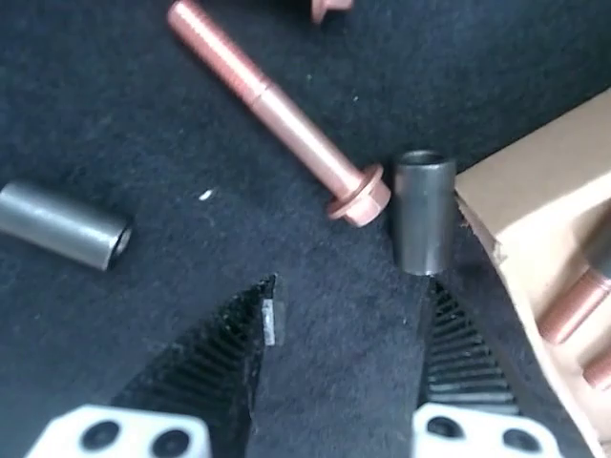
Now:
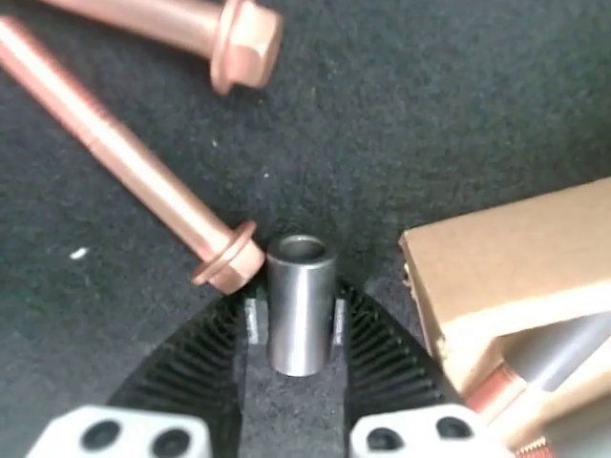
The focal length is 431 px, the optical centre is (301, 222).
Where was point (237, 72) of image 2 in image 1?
[328, 3]
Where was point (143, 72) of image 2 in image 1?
[245, 25]
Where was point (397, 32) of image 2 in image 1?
out of view
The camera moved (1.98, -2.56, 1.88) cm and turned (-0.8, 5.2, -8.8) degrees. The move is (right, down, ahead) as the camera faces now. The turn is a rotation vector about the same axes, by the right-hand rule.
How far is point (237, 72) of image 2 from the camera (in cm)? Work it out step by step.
Match in image 1: (328, 3)
Lens distortion: small
Without the rotation = (328, 3) rotated by (0.8, -5.2, 8.8) degrees = (323, 0)
Shift in x = 323 - 237 = 86 px
Pixels from centre = 323 - 301 = 22 px
Depth = (focal length * move right - pixels from centre * move ahead) / shift = (431 * 1.98 - 22 * 1.88) / 86 = (853.38 - 41.36) / 86 = 812.02 / 86 = 9.4 cm
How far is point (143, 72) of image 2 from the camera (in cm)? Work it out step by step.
Match in image 1: (245, 25)
Lens distortion: small
Without the rotation = (245, 25) rotated by (0.8, -5.2, 8.8) degrees = (236, 6)
Shift in x = 236 - 143 = 93 px
Pixels from centre = 236 - 301 = -65 px
Depth = (focal length * move right - pixels from centre * move ahead) / shift = (431 * 1.98 - (-65) * 1.88) / 93 = (853.38 - (-122.2)) / 93 = 975.58 / 93 = 10.5 cm
